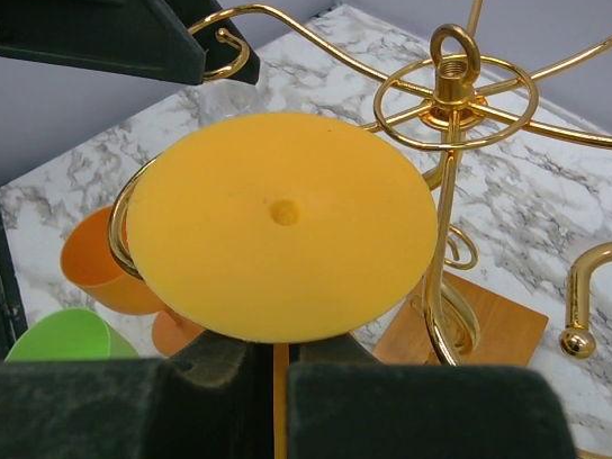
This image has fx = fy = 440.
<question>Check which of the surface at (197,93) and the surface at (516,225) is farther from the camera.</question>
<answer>The surface at (197,93) is more distant.</answer>
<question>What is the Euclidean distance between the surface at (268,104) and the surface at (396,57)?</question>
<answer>22.4 centimetres</answer>
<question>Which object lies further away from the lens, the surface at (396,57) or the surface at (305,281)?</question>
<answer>The surface at (396,57), it's more distant.</answer>
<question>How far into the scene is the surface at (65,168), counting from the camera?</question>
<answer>Close to 70.0 centimetres.</answer>
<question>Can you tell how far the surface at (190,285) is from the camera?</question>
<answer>Approximately 8.9 centimetres.</answer>
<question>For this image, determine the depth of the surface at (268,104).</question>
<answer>Depth: 70.2 centimetres.</answer>
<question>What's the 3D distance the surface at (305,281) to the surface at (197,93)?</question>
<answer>Somewhere around 73.1 centimetres.</answer>
